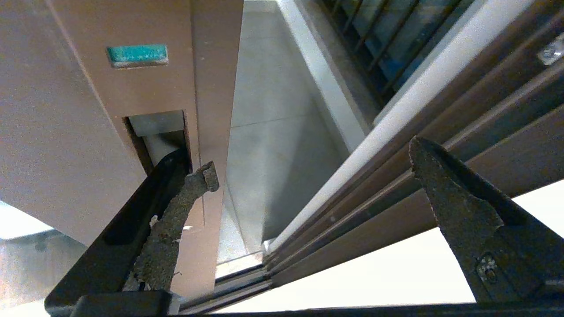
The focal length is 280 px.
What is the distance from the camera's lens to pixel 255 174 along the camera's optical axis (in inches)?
50.39

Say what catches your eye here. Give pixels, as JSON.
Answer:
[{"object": "recessed handle", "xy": [158, 136]}]

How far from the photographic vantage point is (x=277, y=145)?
1.36 meters

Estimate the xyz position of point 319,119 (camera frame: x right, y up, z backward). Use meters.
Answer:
(0.191, 0.204, -1.481)

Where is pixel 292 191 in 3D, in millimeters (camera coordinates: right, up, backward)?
(42, -150, -1289)

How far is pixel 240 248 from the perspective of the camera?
3.741ft

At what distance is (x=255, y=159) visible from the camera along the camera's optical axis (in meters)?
1.31

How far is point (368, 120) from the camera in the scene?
1.25 meters

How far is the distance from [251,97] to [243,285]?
2.863ft

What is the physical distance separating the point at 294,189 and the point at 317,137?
0.31 metres

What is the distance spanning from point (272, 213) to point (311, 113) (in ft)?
1.88

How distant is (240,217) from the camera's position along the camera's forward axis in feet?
3.90

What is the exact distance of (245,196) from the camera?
48.45 inches

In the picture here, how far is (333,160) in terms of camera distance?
140.5 cm

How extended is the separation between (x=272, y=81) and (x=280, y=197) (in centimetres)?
63.9
